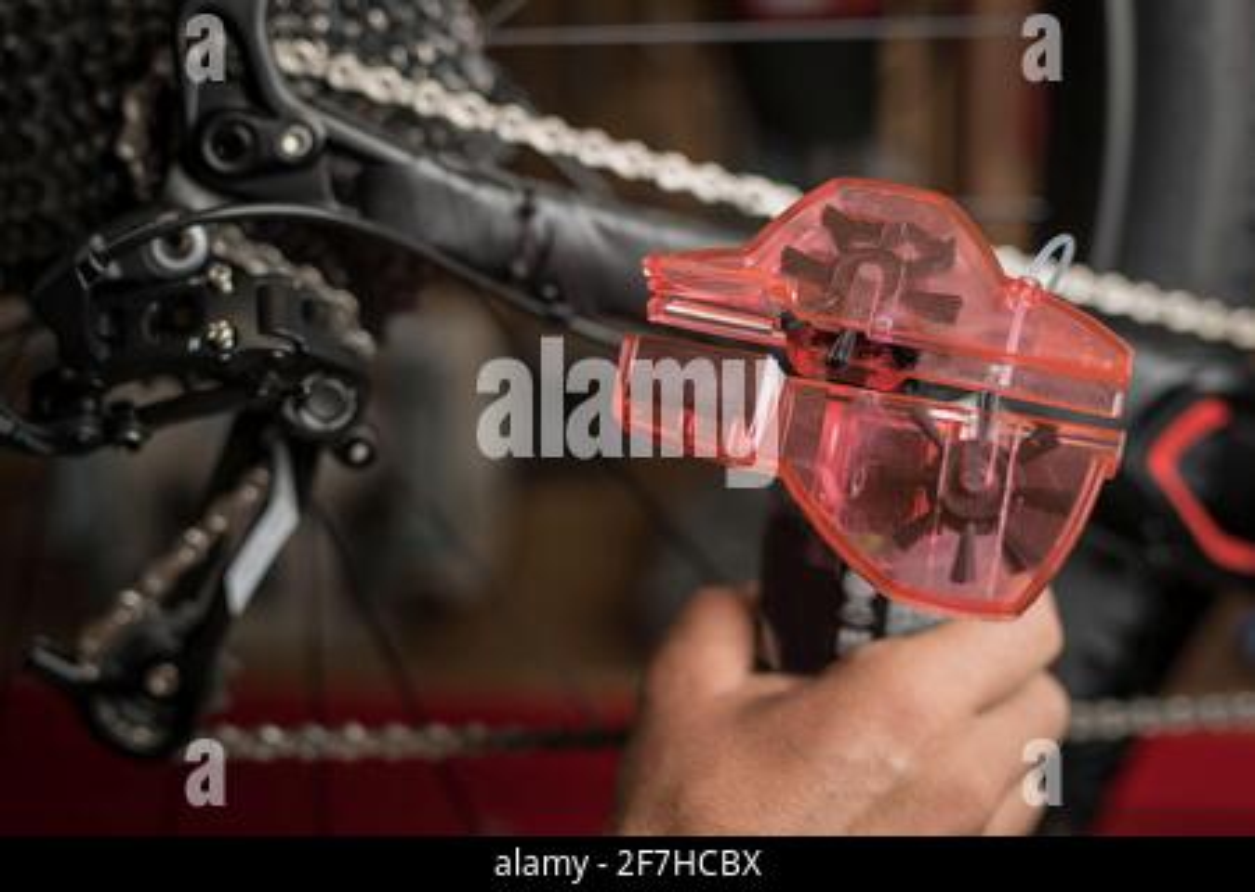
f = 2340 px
Q1. Out of the point at (15, 188) and the red transparent plastic housing near (885, 469), which is closer in? Format: JSON
A1. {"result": "red transparent plastic housing near (885, 469)"}

Q2. For my depth test, please say which of the point at (294, 333) and the point at (1197, 352) is the farther object. Format: JSON
A2. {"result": "point at (1197, 352)"}

Q3. Measure how far the red transparent plastic housing near (885, 469) and the point at (15, 188) are from each other. Answer in cm. Format: JSON
A3. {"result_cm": 25.6}

Q4. Can you tell how far the point at (868, 260) is from the camera? Answer in cm. Format: JSON
A4. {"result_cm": 53.0}

Q5. For the log: distance between the point at (868, 260) and the point at (1197, 352)? Answer in cm. Format: JSON
A5. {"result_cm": 22.1}

